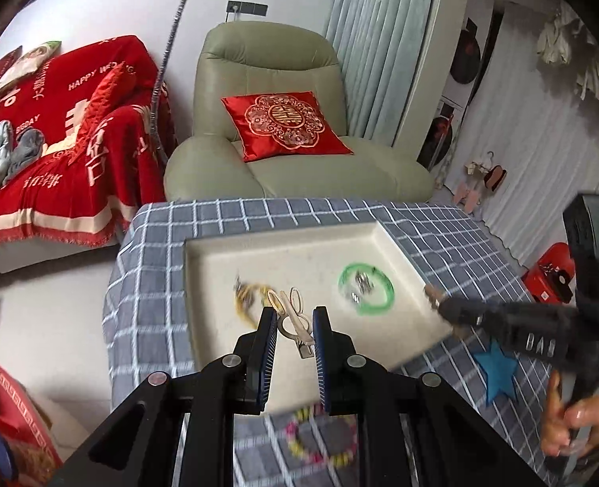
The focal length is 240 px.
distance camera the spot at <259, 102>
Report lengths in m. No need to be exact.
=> about 0.84 metres
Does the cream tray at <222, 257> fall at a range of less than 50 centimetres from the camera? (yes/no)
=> yes
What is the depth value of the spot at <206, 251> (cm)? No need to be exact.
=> about 30 centimetres
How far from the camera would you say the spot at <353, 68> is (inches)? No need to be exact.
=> about 43 inches
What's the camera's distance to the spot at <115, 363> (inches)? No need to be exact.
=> about 7 inches
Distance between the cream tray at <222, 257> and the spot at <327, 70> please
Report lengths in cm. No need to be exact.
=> about 123 centimetres
